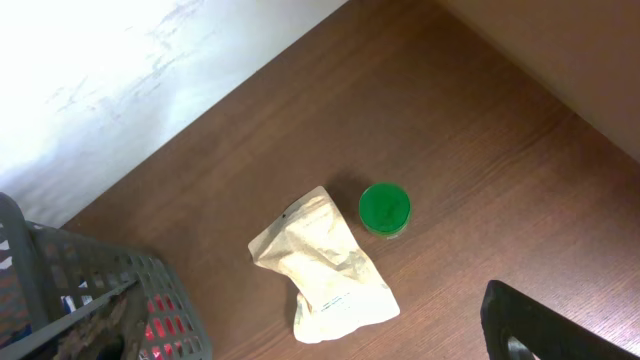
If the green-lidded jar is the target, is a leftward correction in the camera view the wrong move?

yes

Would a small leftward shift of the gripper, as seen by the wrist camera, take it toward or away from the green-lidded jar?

away from

